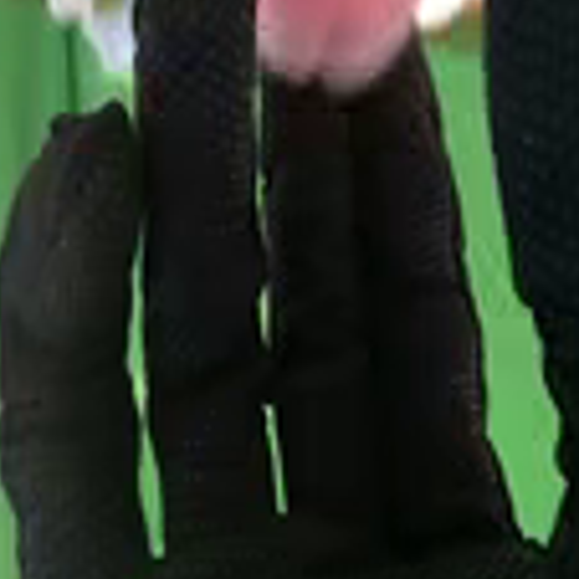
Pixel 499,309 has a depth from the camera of 1.26 metres.
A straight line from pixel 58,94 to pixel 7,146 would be 0.13 metres long.
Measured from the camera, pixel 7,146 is 1.25 metres away.
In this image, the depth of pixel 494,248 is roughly 1.25 metres.
